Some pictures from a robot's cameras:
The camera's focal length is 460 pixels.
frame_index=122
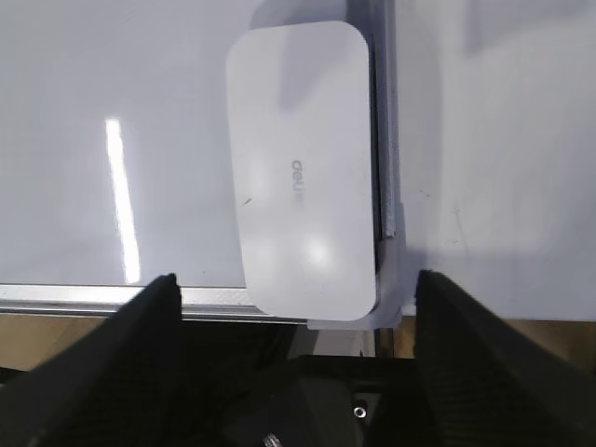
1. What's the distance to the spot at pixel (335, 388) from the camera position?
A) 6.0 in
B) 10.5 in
B
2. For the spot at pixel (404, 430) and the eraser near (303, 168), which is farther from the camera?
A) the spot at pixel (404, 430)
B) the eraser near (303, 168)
A
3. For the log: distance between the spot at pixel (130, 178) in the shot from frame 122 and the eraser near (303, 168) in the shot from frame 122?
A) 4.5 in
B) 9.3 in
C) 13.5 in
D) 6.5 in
A
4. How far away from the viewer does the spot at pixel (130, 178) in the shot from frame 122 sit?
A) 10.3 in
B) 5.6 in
A
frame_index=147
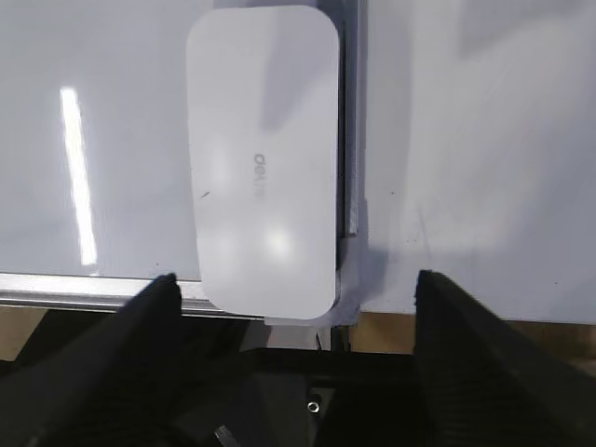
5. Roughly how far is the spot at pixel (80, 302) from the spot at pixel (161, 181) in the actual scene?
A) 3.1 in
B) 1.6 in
A
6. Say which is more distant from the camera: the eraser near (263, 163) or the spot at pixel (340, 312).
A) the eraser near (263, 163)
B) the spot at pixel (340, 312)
B
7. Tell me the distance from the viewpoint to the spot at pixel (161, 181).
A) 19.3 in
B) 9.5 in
B
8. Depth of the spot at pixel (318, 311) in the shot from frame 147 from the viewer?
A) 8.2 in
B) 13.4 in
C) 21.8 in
A
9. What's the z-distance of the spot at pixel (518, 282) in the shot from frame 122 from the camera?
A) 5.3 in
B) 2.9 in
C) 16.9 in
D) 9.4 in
D
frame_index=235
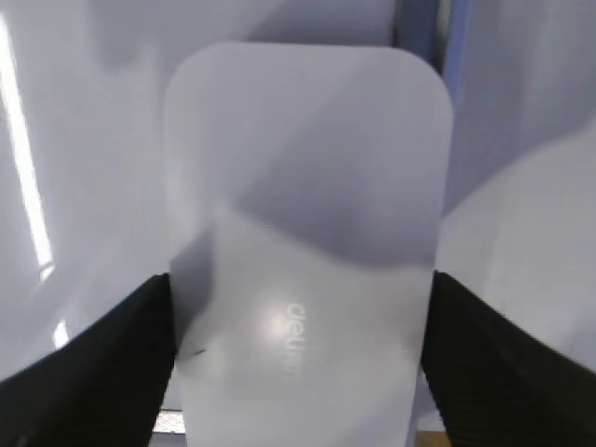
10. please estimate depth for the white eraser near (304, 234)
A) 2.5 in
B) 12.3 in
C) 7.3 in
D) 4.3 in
D
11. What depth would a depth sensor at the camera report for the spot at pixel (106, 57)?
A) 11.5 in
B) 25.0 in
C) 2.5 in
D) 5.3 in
D
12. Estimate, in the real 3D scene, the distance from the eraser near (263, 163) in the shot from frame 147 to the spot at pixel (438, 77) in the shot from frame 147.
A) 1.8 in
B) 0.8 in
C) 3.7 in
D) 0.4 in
C
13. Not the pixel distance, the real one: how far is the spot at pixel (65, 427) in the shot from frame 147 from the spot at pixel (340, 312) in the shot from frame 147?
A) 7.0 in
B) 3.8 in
A
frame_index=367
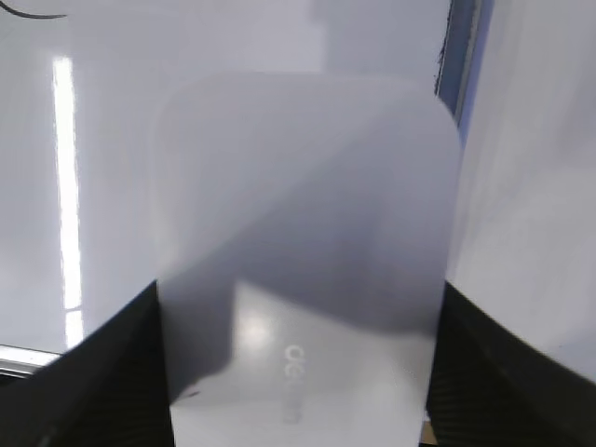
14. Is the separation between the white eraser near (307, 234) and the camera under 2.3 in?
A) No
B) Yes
A
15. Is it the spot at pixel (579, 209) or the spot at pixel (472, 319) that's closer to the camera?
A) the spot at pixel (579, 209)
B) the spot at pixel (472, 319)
B
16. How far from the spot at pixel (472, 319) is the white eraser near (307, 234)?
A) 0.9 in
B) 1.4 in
B
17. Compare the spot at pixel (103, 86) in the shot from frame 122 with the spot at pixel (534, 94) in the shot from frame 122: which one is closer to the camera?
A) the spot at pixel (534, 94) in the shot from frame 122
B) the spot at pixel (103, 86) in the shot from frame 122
A
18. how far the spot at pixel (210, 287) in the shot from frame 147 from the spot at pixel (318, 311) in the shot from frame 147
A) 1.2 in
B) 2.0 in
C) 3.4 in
B
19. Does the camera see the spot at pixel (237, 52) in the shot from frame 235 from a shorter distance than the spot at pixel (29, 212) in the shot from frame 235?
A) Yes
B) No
A
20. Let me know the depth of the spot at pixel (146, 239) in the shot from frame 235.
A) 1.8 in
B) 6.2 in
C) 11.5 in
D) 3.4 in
B
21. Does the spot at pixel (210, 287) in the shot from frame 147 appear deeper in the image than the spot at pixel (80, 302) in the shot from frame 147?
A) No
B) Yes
A
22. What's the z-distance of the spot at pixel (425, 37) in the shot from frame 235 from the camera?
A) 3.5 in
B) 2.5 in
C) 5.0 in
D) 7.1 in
C
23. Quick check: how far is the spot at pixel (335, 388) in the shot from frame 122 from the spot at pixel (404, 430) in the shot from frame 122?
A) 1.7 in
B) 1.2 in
A
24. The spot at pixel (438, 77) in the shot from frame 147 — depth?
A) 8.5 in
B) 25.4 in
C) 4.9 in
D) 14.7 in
A
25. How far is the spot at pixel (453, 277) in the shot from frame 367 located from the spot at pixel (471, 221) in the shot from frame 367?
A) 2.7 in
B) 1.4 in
B
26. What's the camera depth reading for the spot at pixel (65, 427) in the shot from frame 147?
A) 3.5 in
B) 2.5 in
B
